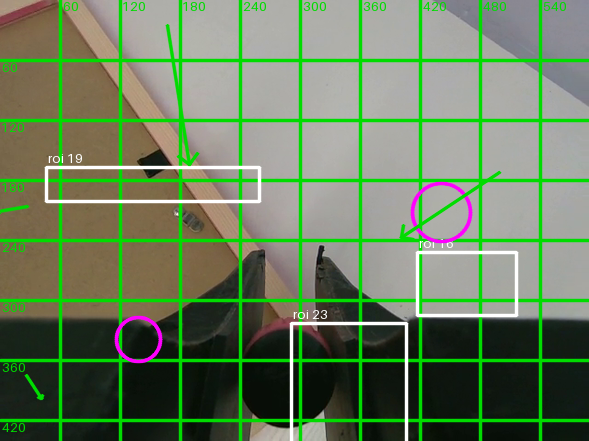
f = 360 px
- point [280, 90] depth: 11 in.
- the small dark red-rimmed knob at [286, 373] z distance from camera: 3 in.
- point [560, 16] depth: 11 in.
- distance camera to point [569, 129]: 12 in.
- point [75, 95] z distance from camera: 10 in.
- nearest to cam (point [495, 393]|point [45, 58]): Point [495, 393].
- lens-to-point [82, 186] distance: 9 in.
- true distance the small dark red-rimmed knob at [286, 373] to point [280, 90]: 9 in.
